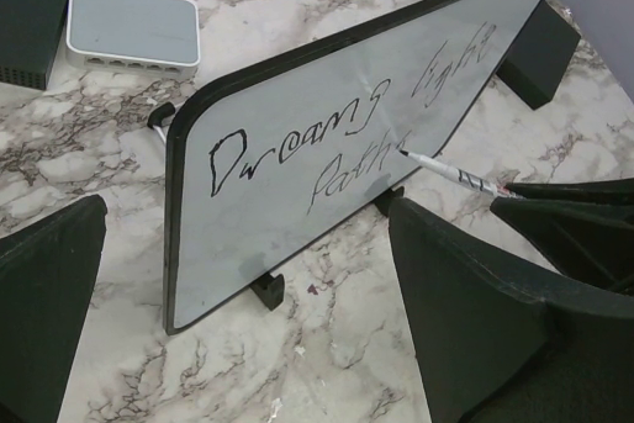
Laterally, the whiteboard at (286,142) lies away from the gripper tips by 1.5 cm right.
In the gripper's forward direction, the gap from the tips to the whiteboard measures 6.1 cm.
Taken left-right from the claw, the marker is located 13.6 cm right.
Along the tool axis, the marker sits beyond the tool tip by 12.2 cm.
